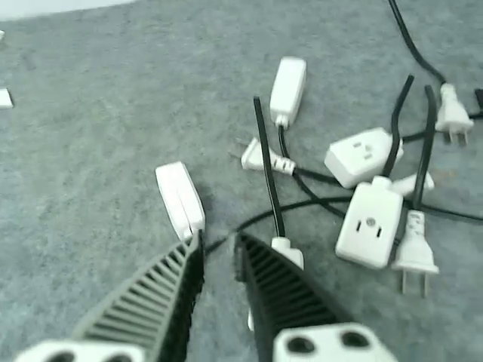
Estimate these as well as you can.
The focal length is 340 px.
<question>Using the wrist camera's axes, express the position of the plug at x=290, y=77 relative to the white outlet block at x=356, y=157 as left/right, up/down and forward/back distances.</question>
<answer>left: 4 centimeters, up: 7 centimeters and forward: 4 centimeters</answer>
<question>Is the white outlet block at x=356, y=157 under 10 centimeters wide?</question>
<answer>yes</answer>
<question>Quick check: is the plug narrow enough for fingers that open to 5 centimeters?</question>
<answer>yes</answer>
